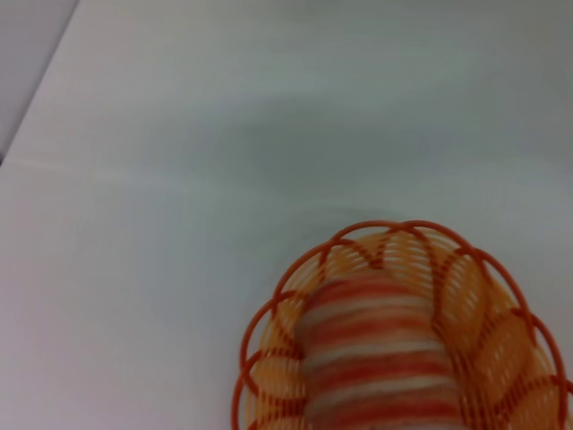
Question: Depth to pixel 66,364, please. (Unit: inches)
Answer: 12.1 in or so.

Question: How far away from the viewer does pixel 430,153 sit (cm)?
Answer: 32.3 cm, roughly.

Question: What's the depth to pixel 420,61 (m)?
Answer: The camera is 0.357 m from pixel 420,61.

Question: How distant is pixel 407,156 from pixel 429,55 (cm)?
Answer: I get 7.8 cm.

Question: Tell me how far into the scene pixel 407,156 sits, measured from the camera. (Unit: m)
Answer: 0.326 m, roughly.

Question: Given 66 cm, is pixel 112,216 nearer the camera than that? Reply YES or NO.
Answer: YES

